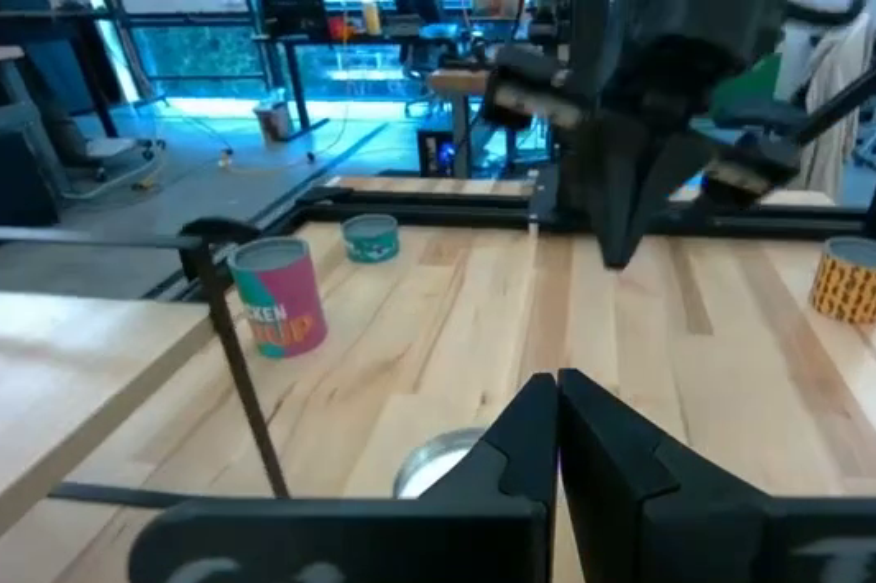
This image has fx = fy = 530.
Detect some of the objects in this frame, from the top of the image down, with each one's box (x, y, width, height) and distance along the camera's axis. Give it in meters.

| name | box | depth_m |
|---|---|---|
| white cloth | [794, 13, 80, 189] | 2.134 |
| gray trash bin | [253, 97, 40, 46] | 4.048 |
| small teal can | [342, 213, 57, 50] | 0.598 |
| pink and teal can | [228, 238, 99, 120] | 0.421 |

